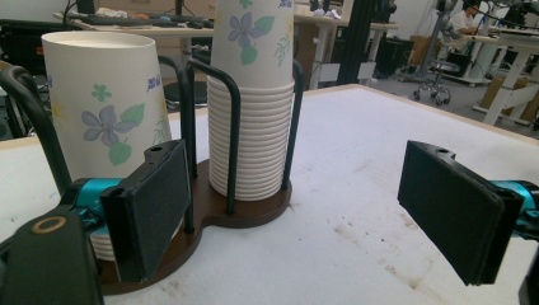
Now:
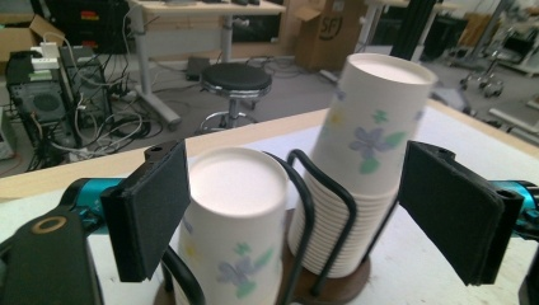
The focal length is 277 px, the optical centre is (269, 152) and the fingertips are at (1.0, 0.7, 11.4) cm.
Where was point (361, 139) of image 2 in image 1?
[236, 27]
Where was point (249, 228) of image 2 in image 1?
[105, 66]
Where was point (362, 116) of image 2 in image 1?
[233, 4]
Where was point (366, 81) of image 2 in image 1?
out of view
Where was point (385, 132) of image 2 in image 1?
[254, 16]
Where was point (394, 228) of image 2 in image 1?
[322, 169]
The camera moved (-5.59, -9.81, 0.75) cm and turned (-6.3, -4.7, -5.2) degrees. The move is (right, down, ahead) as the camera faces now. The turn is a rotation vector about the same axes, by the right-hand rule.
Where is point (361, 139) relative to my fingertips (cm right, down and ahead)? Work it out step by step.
Match in image 1: (236, 27)
Lens distortion: small
Without the rotation = (236, 27) rotated by (6.3, 4.7, 5.2) degrees = (271, -13)
Disparity in y = -13 - 139 = -152 px
Pixels from centre = -13 - 152 = -165 px
Depth = (focal length * move down - pixels from centre * move ahead) / disparity = (277 * (-9.81) - (-165) * 0.75) / (-152) = (-2717.37 - (-123.75)) / (-152) = -2593.62 / (-152) = 17.1 cm
Right of the camera = (x - centre x) * depth / focal length = (361 - 269) * 17.1 / 277 = 5.7 cm
Down from the camera = (y - centre y) * depth / focal length = (139 - 152) * 17.1 / 277 = -0.8 cm
From the fingertips = (right, down, depth) - fingertips = (5.7, -0.8, 17.1) - (1.0, 0.7, 11.4) = (4.7, -1.5, 5.7) cm
Between the fingers? no
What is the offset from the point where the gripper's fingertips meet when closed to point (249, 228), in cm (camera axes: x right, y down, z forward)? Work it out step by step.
Match in image 1: (105, 66)
Lens distortion: small
Without the rotation = (105, 66) rotated by (6.3, 4.7, 5.2) degrees = (138, 22)
Disparity in y = 22 - 228 = -206 px
Pixels from centre = 22 - 152 = -130 px
Depth = (focal length * move down - pixels from centre * move ahead) / disparity = (277 * (-9.81) - (-130) * 0.75) / (-206) = (-2717.37 - (-97.5)) / (-206) = -2619.87 / (-206) = 12.7 cm
Right of the camera = (x - centre x) * depth / focal length = (249 - 269) * 12.7 / 277 = -0.9 cm
Down from the camera = (y - centre y) * depth / focal length = (228 - 152) * 12.7 / 277 = 3.5 cm
From the fingertips = (right, down, depth) - fingertips = (-0.9, 3.5, 12.7) - (1.0, 0.7, 11.4) = (-1.9, 2.8, 1.3) cm
Between the fingers? no
